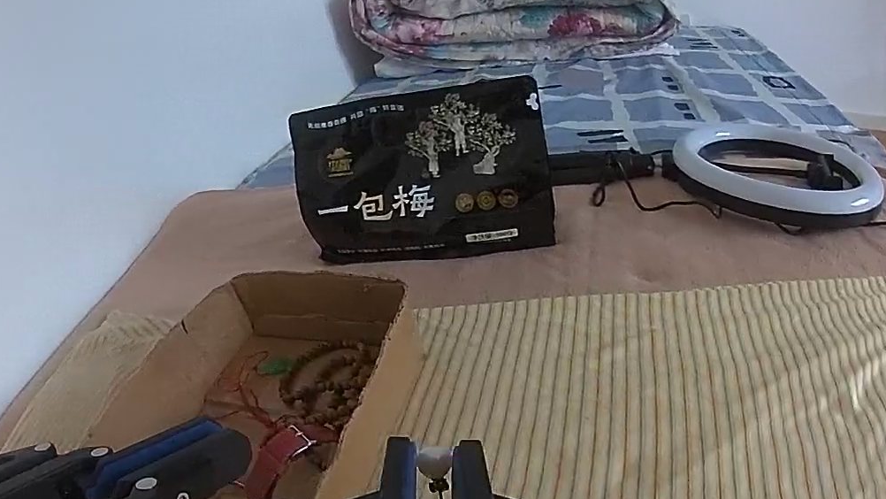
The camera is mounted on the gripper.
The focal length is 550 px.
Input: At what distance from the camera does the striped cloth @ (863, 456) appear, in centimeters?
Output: 23.8 centimeters
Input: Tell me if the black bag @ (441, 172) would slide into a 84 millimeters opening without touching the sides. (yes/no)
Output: no
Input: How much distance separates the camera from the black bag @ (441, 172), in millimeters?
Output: 477 millimeters
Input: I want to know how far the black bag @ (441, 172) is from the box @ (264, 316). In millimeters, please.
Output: 199 millimeters
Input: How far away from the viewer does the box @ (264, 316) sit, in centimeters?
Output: 43.9 centimeters
